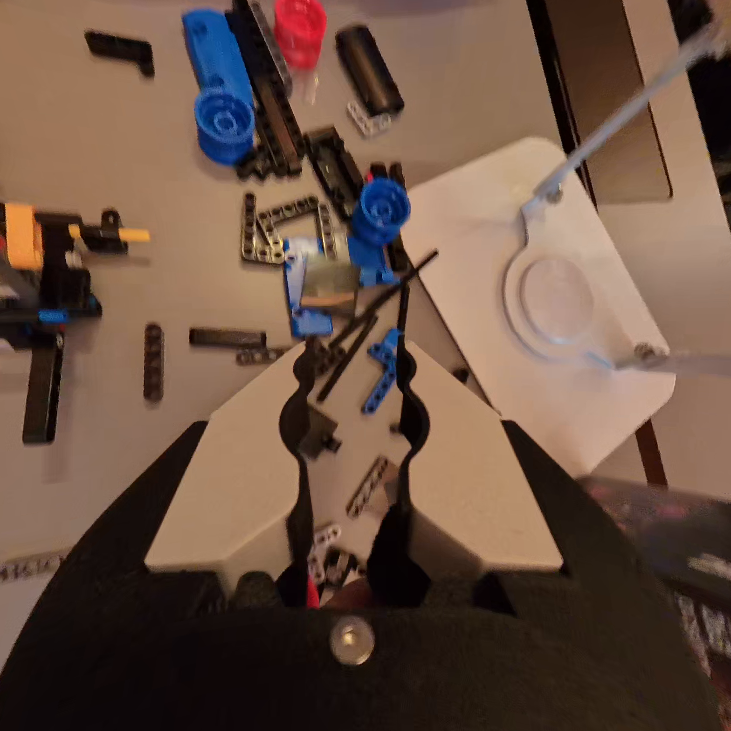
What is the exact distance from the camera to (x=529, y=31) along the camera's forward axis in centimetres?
31.9

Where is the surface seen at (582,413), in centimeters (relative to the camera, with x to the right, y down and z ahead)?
(15.4, 3.5, 27.1)

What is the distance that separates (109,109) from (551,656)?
0.935 ft

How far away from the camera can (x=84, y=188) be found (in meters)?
0.194

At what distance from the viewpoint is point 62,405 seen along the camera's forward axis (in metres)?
0.175

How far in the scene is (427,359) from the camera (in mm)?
119

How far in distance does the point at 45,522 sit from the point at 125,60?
0.802 feet

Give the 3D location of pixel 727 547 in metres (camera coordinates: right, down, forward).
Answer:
(0.144, 0.074, 0.151)

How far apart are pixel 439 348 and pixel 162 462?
19.4cm

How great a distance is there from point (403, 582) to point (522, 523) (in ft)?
0.499

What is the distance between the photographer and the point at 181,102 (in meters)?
0.218

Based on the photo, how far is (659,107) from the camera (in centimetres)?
35.8

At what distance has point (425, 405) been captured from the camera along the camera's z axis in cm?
9.9

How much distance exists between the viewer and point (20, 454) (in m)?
0.167

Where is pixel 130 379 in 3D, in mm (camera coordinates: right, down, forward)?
(-119, 8, 186)

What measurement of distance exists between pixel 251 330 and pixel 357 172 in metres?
0.119

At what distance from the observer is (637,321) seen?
30.0cm
